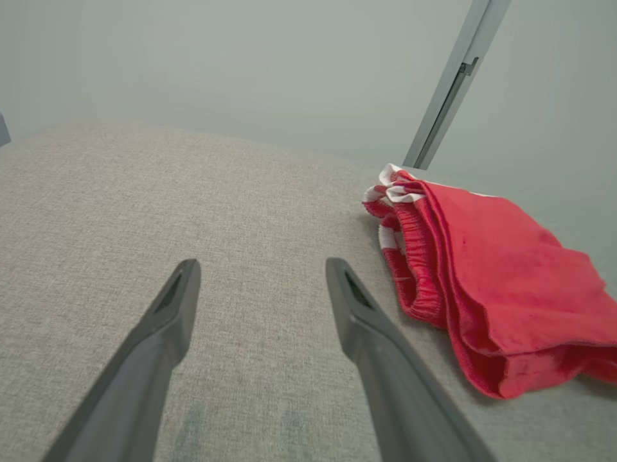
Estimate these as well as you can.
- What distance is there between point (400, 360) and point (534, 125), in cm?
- 86.0 cm
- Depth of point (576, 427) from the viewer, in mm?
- 183 mm
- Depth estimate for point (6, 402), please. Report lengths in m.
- 0.123 m
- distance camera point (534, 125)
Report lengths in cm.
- 74.1 cm
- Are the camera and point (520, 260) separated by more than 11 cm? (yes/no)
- yes
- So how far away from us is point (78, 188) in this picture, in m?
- 0.252 m
